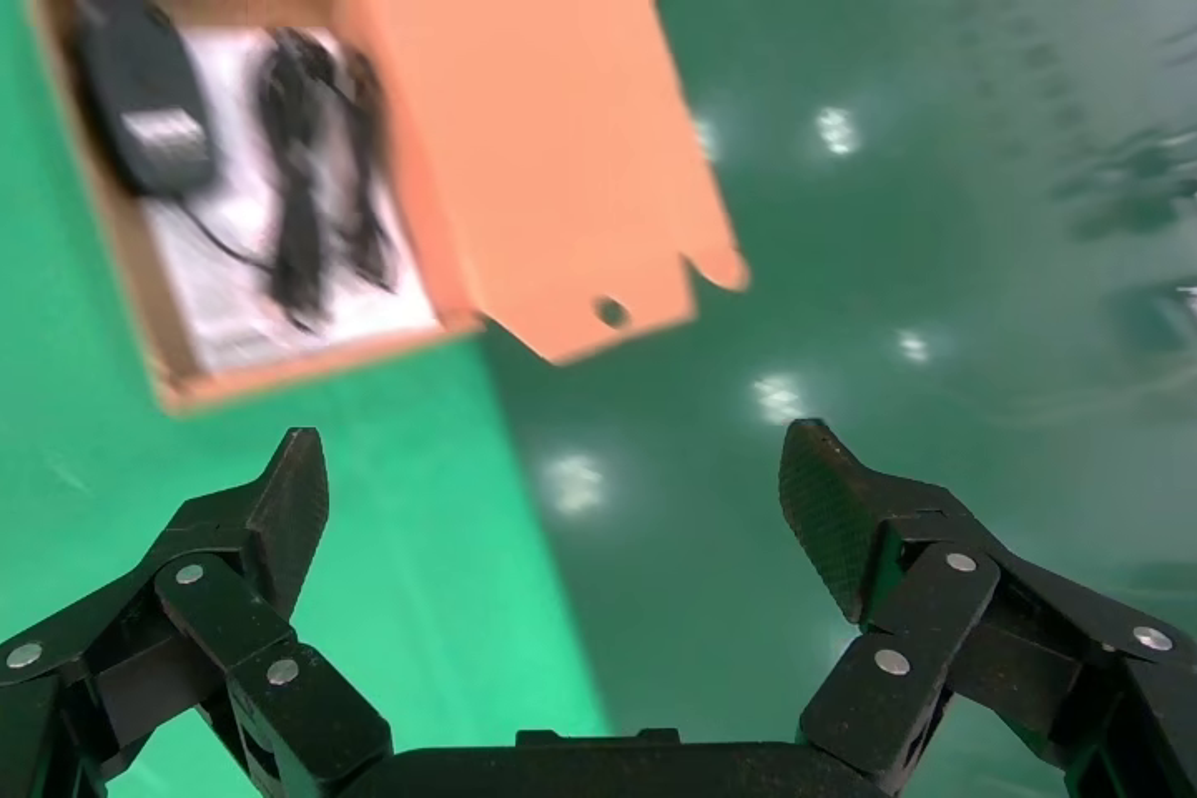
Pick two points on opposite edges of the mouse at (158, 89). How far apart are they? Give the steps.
Physical size ≈ 5.7 cm
Edge pixels: (90, 112), (196, 77)
Size in pixels = √((196 - 90)² + (112 - 77)²) = 112 px
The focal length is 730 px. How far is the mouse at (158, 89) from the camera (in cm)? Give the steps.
Depth = focal length × physical size / size in pixels = 730 × 5.7 / 112 = 37.2 cm
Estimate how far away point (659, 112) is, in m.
0.527
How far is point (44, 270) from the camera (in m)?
0.370
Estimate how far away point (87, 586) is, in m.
0.350
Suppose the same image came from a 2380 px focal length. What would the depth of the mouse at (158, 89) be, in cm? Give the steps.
Depth = focal length × physical size / size in pixels = 2380 × 5.7 / 112 = 121.1 cm
